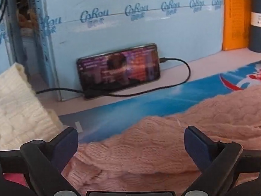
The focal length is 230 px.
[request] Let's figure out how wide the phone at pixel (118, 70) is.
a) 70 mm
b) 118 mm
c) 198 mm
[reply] a) 70 mm
